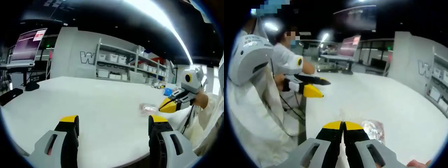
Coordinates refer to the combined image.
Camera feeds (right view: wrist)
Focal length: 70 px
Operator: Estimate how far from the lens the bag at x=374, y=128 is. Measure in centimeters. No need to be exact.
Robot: 13
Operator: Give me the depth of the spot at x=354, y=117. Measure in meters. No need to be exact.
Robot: 0.18
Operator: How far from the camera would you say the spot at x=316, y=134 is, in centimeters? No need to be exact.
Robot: 12
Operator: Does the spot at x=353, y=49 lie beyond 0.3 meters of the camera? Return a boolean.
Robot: true
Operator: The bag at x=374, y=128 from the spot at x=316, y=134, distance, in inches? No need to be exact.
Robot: 5
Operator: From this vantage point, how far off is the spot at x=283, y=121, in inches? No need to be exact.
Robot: 9
